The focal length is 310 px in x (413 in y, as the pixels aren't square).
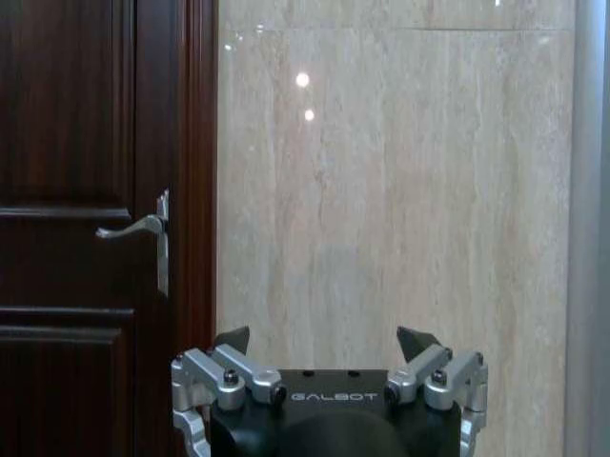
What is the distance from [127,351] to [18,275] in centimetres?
22.7

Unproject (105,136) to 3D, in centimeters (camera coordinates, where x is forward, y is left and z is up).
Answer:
(55.2, 36.4, 13.0)

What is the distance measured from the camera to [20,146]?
55.9 cm

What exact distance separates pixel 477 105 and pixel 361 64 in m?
0.17

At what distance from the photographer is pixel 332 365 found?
0.44 m

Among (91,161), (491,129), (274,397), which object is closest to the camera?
(274,397)

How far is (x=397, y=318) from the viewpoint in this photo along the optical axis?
438mm

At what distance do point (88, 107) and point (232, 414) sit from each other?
0.61 metres

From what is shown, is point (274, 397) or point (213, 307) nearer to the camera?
point (274, 397)

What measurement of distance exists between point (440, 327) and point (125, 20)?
0.65 meters

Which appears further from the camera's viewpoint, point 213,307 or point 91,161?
point 91,161

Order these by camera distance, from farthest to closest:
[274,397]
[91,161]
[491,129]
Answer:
[91,161], [491,129], [274,397]

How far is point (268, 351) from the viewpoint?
17.60 inches

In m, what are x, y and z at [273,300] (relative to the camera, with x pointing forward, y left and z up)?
(0.445, 0.050, -0.072)

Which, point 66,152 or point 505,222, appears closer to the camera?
point 505,222

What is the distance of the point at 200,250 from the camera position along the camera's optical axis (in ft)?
1.40

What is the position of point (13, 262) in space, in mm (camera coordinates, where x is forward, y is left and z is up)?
(564, 538, -40)

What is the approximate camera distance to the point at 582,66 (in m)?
0.41

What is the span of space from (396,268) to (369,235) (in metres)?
0.05

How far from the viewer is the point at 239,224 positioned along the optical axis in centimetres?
44.5

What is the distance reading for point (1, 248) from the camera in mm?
564

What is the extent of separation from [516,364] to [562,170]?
8.34 inches

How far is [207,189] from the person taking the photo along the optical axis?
16.77 inches
